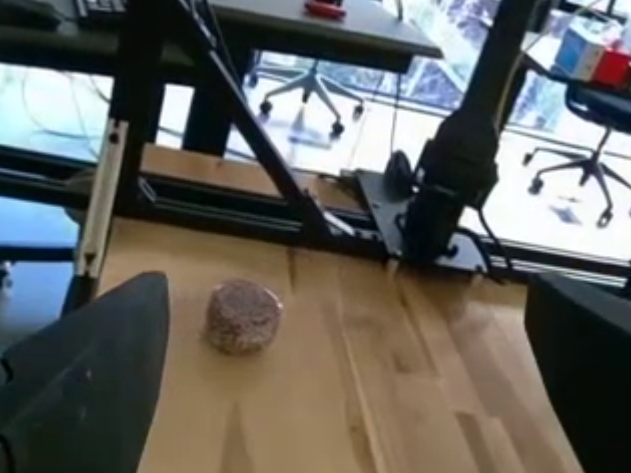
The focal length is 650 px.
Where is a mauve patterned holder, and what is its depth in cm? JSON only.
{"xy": [243, 307], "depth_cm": 54.5}
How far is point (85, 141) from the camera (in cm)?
259.7
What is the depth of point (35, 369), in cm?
7.0
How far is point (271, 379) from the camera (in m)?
0.53
